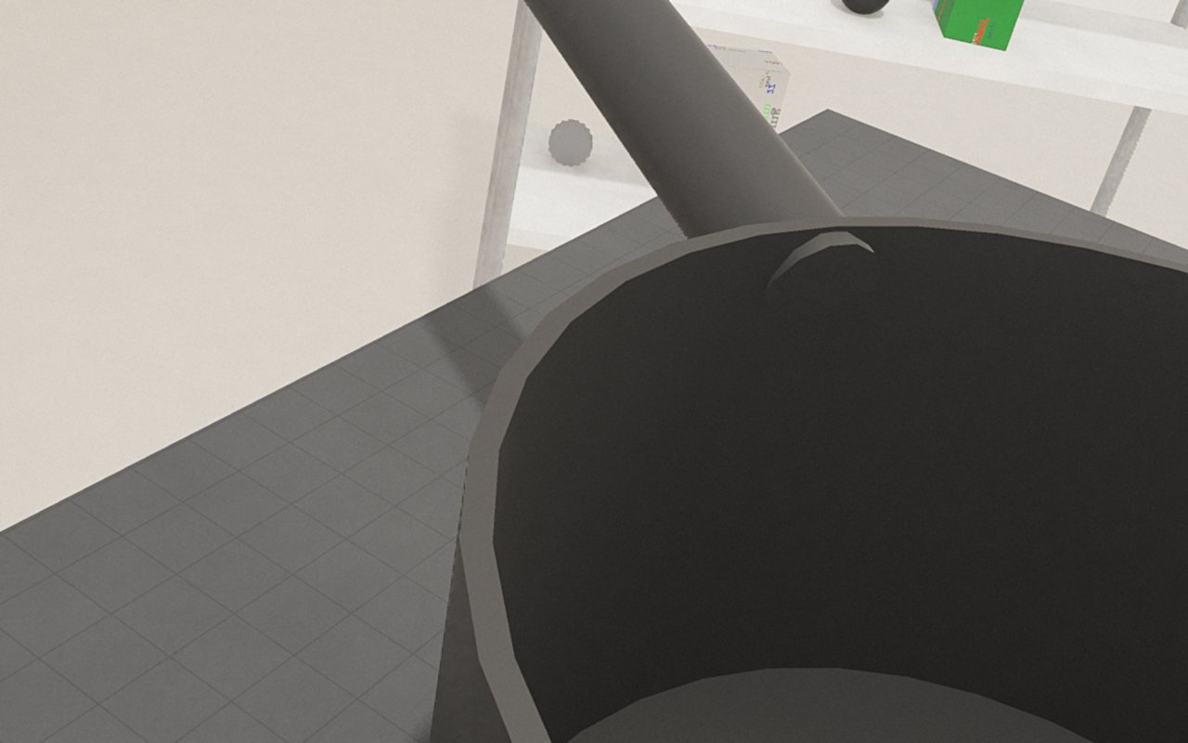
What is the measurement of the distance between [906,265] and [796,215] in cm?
2.0

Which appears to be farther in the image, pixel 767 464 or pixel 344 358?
pixel 344 358

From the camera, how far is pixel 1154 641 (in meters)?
0.23

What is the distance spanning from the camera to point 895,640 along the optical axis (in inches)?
9.66

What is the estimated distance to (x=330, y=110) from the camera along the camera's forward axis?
8.947 ft

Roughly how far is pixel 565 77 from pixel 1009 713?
3.01m

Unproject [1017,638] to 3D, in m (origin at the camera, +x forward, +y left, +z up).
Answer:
(0.242, -0.078, -0.049)

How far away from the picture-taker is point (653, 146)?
216 mm

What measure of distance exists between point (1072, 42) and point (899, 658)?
3.981 feet

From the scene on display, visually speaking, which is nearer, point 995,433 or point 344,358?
point 995,433

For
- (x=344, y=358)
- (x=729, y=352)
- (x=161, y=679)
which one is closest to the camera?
(x=729, y=352)

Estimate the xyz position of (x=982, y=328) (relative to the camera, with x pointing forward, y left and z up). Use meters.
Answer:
(0.212, -0.062, 0.007)

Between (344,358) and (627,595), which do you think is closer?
(627,595)

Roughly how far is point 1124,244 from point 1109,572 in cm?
26.8

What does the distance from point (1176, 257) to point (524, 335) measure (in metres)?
0.26

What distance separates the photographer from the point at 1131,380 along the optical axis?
21.4 centimetres

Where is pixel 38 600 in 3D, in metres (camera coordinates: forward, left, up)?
(0.231, 0.097, -0.040)

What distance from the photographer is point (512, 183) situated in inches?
49.43

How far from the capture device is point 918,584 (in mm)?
239

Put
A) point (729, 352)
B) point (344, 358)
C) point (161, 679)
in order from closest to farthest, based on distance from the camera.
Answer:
1. point (729, 352)
2. point (161, 679)
3. point (344, 358)

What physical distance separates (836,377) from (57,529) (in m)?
0.15

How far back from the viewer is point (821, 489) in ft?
0.73

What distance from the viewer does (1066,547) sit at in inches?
9.08
